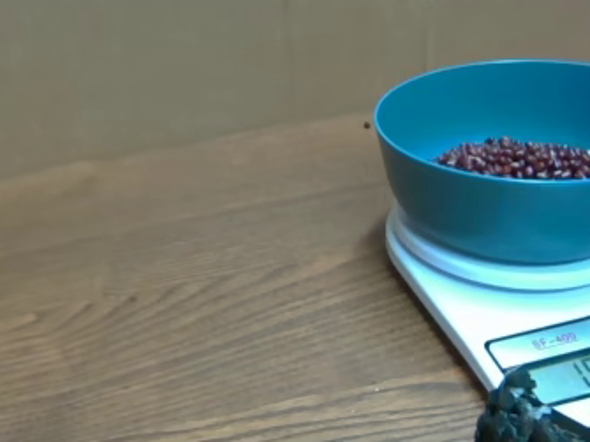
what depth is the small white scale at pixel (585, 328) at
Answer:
approx. 12.0 inches
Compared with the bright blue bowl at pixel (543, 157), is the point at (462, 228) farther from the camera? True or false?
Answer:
false
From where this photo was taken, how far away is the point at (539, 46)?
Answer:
approx. 26.0 inches
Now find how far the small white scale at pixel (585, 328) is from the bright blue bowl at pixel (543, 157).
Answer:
approx. 4.9 inches
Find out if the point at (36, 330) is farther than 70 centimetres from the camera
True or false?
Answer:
false
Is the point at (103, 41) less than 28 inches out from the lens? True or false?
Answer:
true
